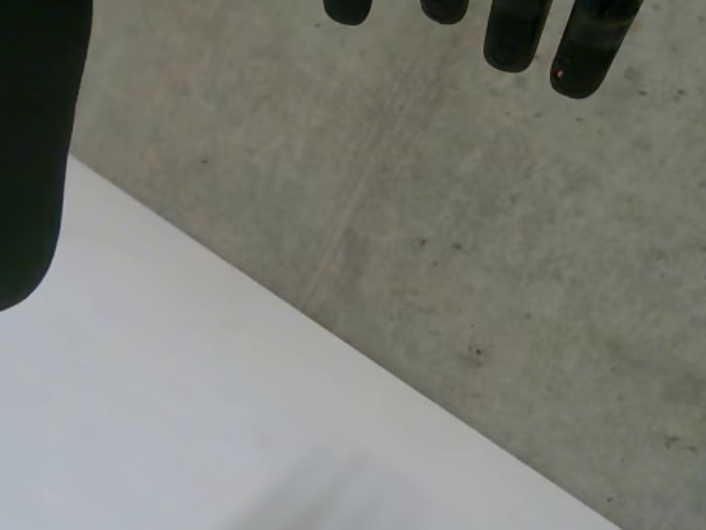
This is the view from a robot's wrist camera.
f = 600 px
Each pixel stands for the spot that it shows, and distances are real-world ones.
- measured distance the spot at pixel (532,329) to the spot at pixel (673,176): 20.4 cm
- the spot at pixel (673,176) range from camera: 57.8 cm
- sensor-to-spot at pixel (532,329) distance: 64.6 cm
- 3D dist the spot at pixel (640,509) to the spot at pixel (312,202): 47.8 cm
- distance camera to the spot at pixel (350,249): 71.4 cm
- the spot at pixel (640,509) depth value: 62.7 cm
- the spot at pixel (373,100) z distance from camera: 68.1 cm
